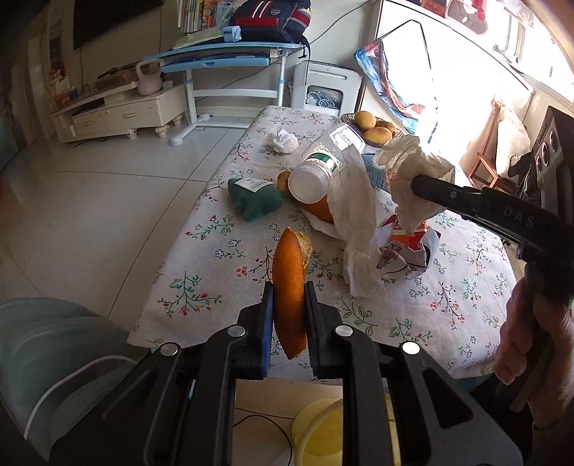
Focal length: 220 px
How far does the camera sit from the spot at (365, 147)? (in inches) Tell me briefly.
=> Close to 14.9 inches.
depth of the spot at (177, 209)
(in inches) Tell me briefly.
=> The spot at (177, 209) sits about 32.3 inches away.
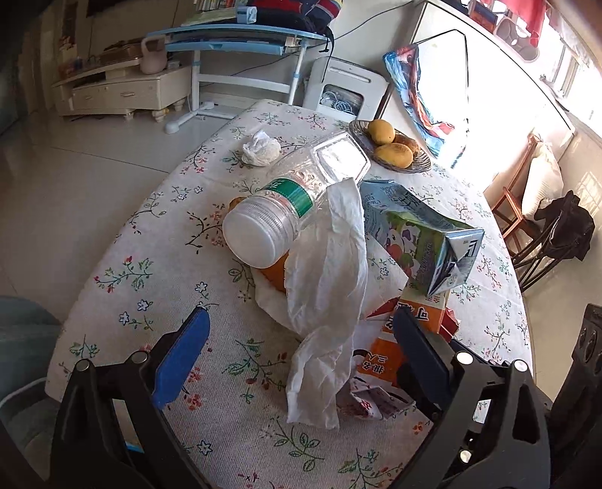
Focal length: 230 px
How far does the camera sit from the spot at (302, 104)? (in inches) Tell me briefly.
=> Close to 41.3 inches.
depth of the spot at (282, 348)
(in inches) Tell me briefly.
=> The spot at (282, 348) sits about 5.5 inches away.
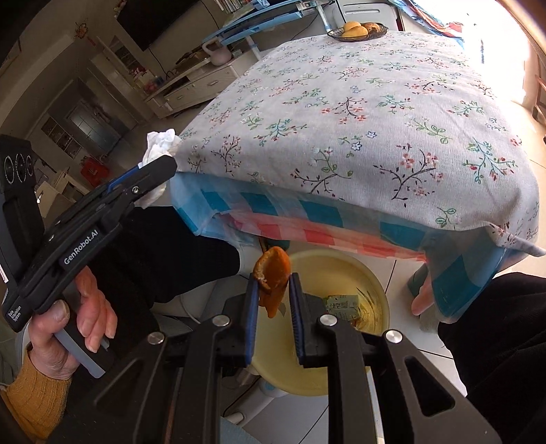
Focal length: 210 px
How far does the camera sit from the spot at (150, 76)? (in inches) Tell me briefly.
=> Close to 77.2 inches.
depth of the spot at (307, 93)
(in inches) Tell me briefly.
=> The spot at (307, 93) sits about 9.3 inches away.
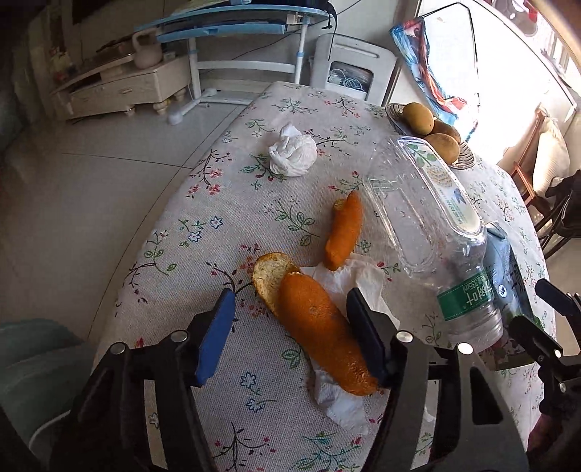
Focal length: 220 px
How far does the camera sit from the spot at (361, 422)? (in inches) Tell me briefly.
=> Close to 3.5 inches.
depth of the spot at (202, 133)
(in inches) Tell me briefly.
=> The spot at (202, 133) sits about 36.0 inches away.
